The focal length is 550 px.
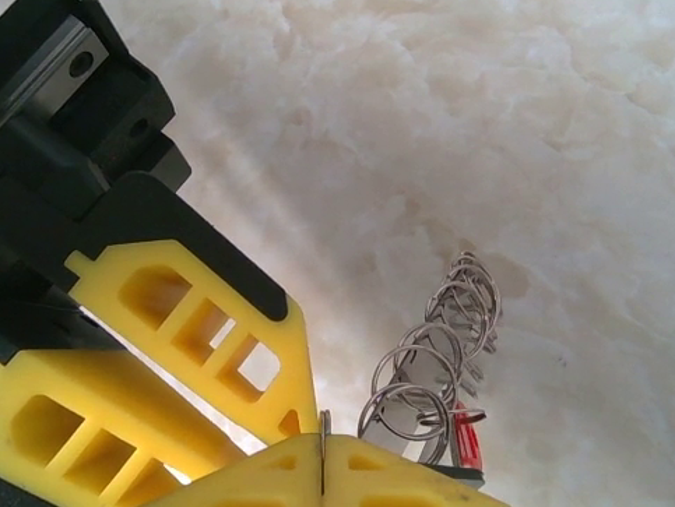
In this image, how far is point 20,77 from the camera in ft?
0.335

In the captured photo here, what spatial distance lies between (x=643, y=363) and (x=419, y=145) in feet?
0.490

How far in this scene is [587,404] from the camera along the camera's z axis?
0.224 meters

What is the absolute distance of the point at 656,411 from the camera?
0.710 feet

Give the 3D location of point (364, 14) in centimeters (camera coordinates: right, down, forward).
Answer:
(1.7, -15.2, 35.1)

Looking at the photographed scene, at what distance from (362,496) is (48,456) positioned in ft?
0.209

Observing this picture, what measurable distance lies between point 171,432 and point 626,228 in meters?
0.220

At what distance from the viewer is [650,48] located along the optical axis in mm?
283

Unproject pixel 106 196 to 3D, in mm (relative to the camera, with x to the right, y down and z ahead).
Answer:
(-42, -10, 98)

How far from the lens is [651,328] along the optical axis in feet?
0.752

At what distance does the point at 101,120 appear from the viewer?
121mm

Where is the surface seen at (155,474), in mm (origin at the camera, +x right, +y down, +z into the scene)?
(-36, 44, 107)

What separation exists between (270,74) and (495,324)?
21.4 cm

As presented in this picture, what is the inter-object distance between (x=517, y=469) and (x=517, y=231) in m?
0.107

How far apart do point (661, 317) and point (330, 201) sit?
0.538 feet

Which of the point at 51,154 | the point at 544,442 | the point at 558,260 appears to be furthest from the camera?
the point at 558,260

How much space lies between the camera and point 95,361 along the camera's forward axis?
118 millimetres

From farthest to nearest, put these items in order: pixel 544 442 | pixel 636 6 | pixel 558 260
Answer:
pixel 636 6
pixel 558 260
pixel 544 442

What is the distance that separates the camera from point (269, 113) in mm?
339

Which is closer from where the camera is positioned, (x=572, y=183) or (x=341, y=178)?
(x=572, y=183)

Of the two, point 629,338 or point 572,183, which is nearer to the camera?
point 629,338

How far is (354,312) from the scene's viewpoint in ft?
0.882

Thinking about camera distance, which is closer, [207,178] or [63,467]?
[63,467]
